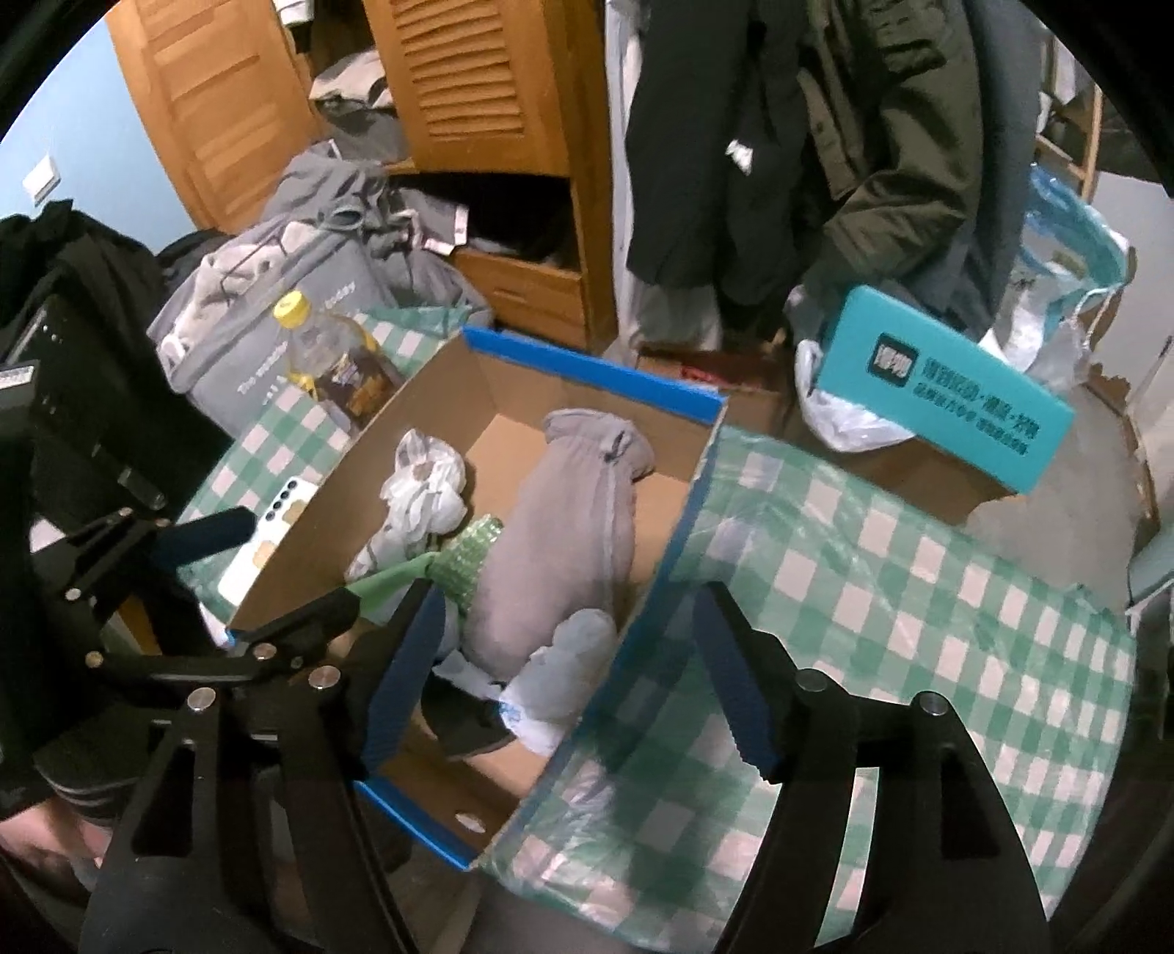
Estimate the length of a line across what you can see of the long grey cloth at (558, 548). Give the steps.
True size ~ 9.3 cm
Edges: (504, 529), (628, 574)
Apparent size = sqrt((628 - 504)**2 + (574 - 529)**2) = 132 px
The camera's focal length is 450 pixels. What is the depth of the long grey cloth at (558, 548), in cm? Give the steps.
Depth = focal length * true size / apparent size = 450 * 9.3 / 132 = 31.7 cm
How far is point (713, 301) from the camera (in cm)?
76.7
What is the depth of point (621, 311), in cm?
72.8
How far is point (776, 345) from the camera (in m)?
0.766
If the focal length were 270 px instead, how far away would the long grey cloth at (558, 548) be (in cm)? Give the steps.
Depth = focal length * true size / apparent size = 270 * 9.3 / 132 = 19.0 cm
